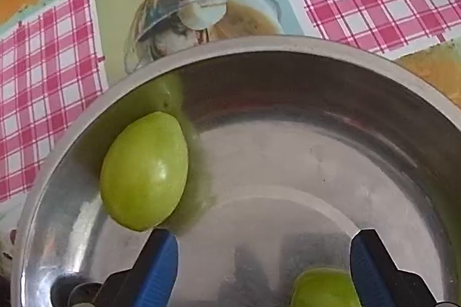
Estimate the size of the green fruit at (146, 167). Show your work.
Actual size ≈ 5.3 cm
Edges: (119, 223), (172, 116)
Size in the image = √((172 − 119)² + (223 − 116)²) = 119 px
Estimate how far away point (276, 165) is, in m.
0.181
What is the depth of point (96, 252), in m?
0.181
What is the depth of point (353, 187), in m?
0.172
